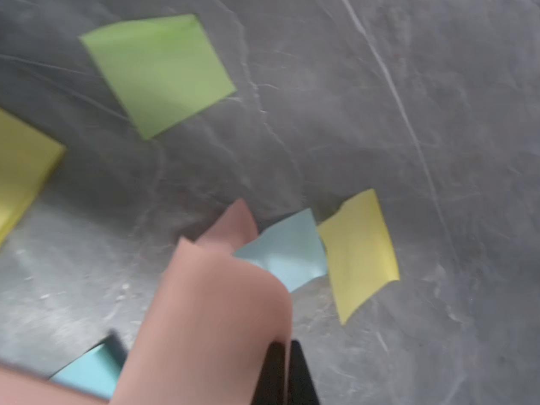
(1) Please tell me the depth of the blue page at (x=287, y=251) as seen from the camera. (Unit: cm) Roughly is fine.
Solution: 23 cm
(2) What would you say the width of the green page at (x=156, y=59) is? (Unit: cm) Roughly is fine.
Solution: 8 cm
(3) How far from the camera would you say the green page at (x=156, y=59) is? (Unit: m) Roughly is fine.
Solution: 0.21 m
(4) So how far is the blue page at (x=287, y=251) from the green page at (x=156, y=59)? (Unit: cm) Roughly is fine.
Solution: 16 cm
